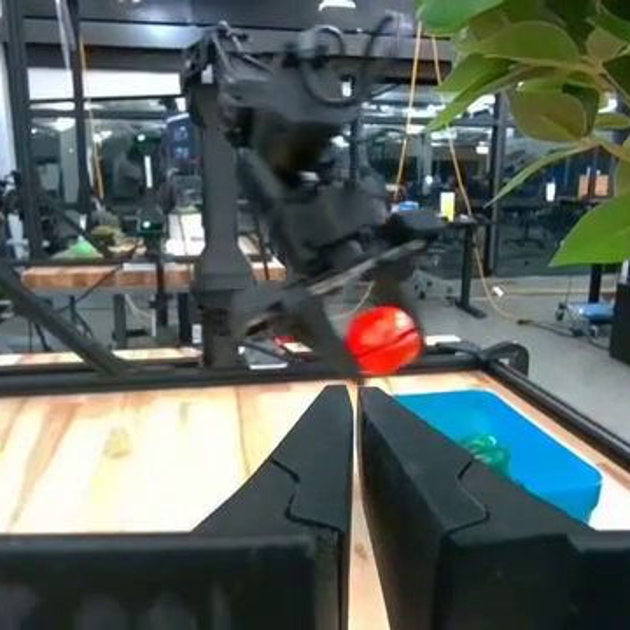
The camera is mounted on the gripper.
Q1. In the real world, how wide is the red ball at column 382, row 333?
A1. 0.050 meters

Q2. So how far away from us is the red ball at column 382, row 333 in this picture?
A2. 0.412 meters

